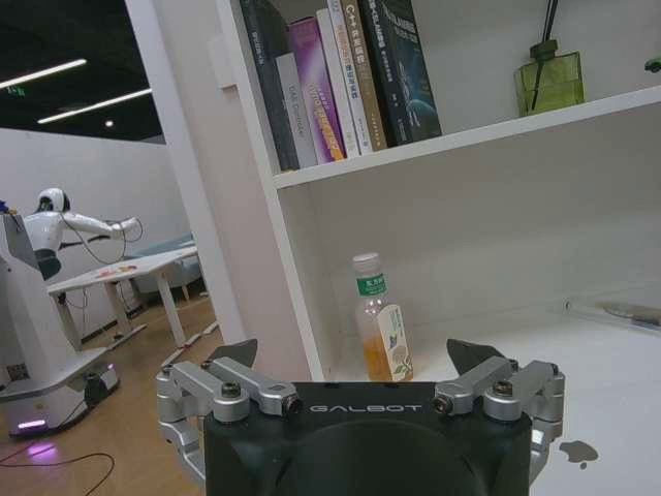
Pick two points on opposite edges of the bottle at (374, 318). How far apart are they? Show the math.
Physical size ≈ 6.6 cm
Edges: (356, 323), (401, 313)
Size in pixels = √((401 - 356)² + (323 - 313)²) = 46 px
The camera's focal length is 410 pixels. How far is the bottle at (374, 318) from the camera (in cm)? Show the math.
Distance from the camera = focal length × physical size / size in pixels = 410 × 6.6 / 46 = 58.8 cm
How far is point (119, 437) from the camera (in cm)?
210.3
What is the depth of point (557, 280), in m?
0.754
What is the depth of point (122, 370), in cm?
304.8
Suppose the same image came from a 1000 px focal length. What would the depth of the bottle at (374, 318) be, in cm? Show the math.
Distance from the camera = focal length × physical size / size in pixels = 1000 × 6.6 / 46 = 143.5 cm
